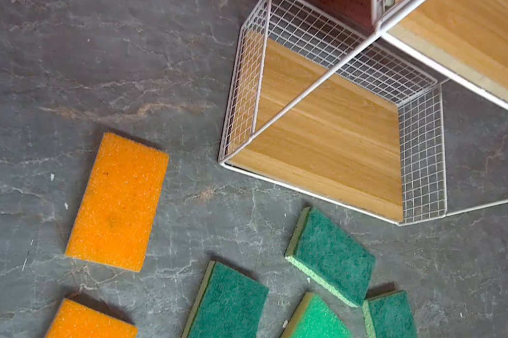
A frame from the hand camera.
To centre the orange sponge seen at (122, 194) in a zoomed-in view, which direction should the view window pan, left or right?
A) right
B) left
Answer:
B
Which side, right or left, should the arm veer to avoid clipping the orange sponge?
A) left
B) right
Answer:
B
